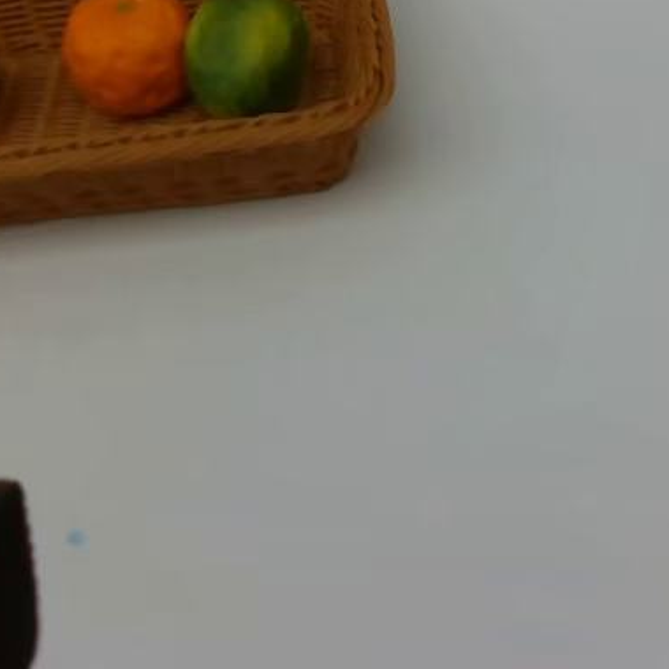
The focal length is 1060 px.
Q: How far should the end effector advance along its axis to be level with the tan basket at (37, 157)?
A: That'd be 15.1 inches.
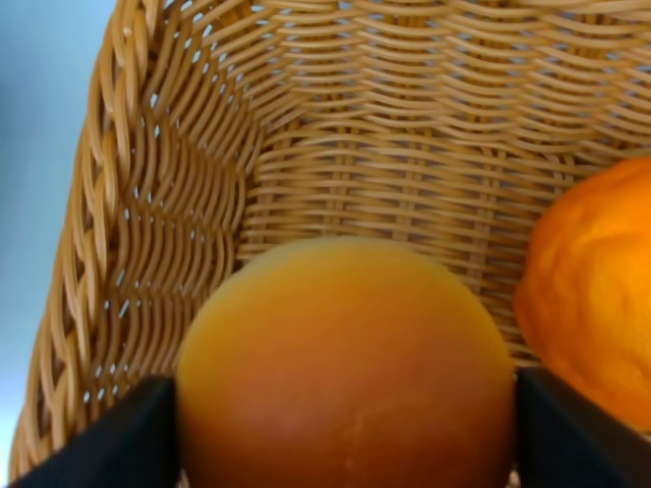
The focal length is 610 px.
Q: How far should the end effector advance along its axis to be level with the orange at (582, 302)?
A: That'd be 2.9 inches.
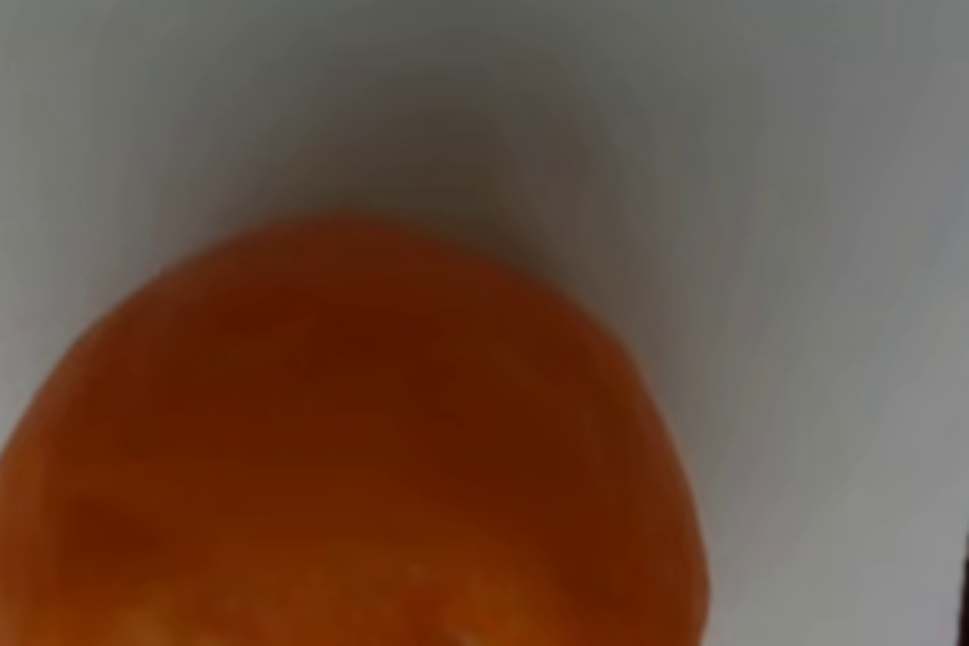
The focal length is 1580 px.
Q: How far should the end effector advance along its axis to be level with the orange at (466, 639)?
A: That'd be 0.8 inches.
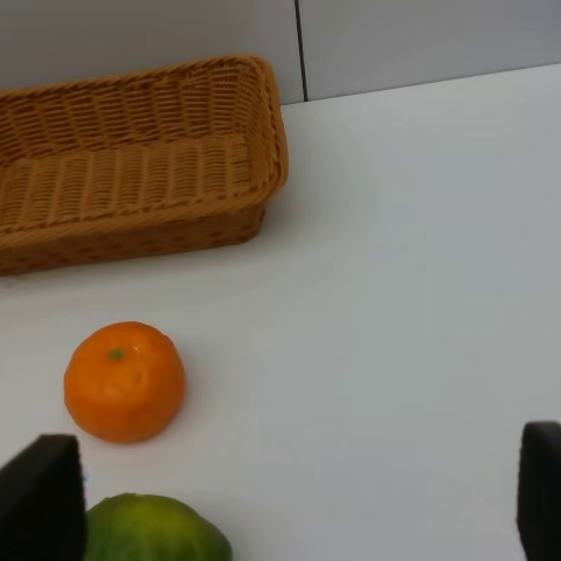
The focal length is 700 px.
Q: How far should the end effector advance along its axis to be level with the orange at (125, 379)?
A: That'd be 10.2 inches.
